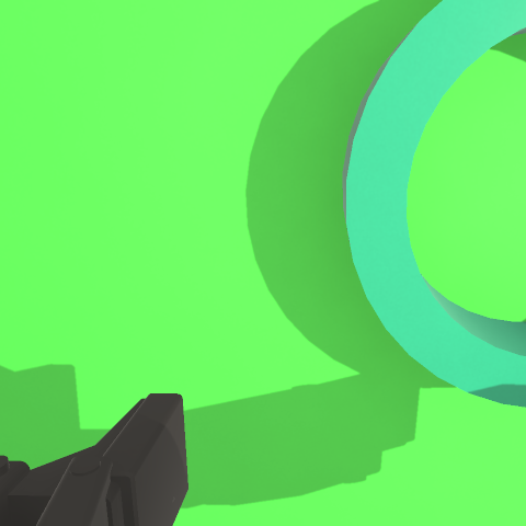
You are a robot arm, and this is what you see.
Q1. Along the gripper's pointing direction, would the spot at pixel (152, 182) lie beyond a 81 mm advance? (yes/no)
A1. No.

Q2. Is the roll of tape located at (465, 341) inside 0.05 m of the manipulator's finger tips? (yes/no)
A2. Yes.

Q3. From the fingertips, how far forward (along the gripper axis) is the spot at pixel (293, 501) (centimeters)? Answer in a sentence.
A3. Along the gripper's pointing direction, the spot at pixel (293, 501) lies ahead of the fingertips by 3.8 cm.

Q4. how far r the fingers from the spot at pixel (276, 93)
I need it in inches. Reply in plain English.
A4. Straight-line range from the fingertips to the spot at pixel (276, 93): 3.4 in.

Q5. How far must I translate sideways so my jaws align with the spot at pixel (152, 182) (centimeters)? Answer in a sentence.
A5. In the left-right direction, the spot at pixel (152, 182) is displaced from the claw by 5.7 cm to the left.

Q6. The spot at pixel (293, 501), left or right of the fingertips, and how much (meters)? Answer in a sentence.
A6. Centering the tool tip on the spot at pixel (293, 501) calls for a sideways translation of 0.023 m to the left.

